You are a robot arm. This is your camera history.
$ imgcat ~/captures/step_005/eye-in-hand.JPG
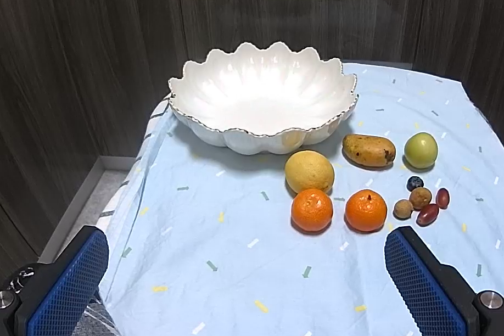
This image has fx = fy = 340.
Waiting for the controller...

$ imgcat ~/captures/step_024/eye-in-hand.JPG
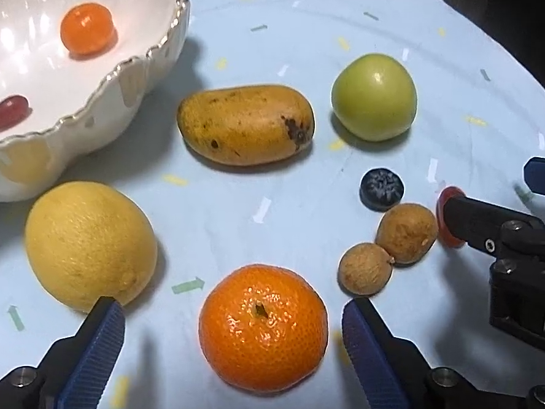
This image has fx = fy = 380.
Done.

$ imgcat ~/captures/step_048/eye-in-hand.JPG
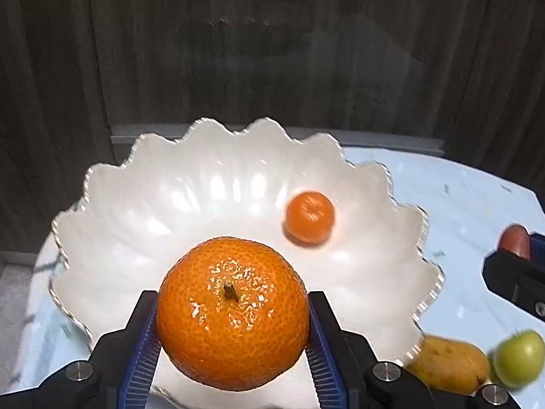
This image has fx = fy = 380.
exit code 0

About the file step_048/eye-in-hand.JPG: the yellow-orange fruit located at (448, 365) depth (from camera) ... 217 millimetres
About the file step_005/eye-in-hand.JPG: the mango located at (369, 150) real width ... 43 millimetres
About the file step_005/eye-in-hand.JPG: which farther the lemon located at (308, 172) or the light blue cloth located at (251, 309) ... the lemon
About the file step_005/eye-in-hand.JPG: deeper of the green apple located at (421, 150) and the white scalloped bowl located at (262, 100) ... the white scalloped bowl
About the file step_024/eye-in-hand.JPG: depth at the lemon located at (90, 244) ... 129 millimetres
